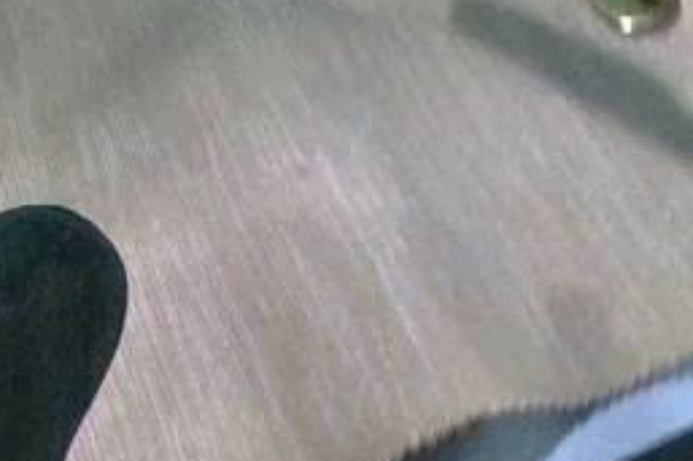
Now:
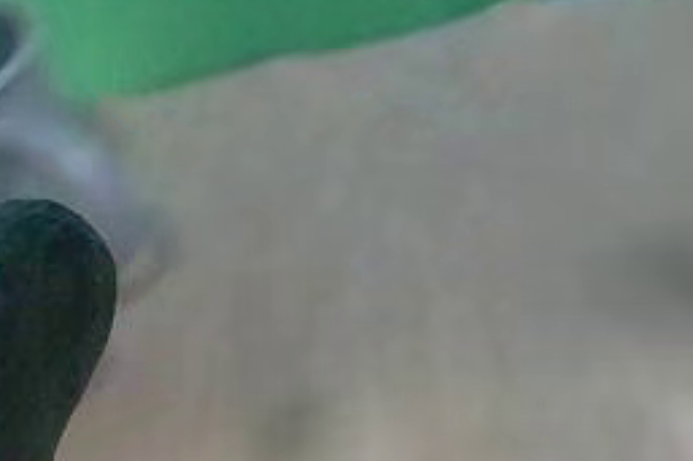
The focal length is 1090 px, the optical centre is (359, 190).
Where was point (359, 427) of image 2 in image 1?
[216, 33]
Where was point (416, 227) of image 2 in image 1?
out of view
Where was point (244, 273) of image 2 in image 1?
out of view
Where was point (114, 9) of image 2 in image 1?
out of view
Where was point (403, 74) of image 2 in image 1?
out of view
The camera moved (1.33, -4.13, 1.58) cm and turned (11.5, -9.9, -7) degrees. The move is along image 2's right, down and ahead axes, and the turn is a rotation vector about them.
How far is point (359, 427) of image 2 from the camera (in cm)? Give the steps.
Same point in image 1: (216, 33)
Lens distortion: small
Without the rotation = (216, 33) rotated by (-11.5, 9.9, 7) degrees = (412, 249)
Shift in y = 249 − 427 = -178 px
Pixels from centre = 249 − 190 = 59 px
Depth = (focal length × move down − pixels from centre × move ahead) / shift = (1090 × (-4.13) − 59 × 1.58) / (-178) = (-4501.7 − 93.22) / (-178) = -4594.92 / (-178) = 25.8 cm
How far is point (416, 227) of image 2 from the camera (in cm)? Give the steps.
Same point in image 1: out of view, so can't triangulate
Depth by eye ≈ 31.6 cm
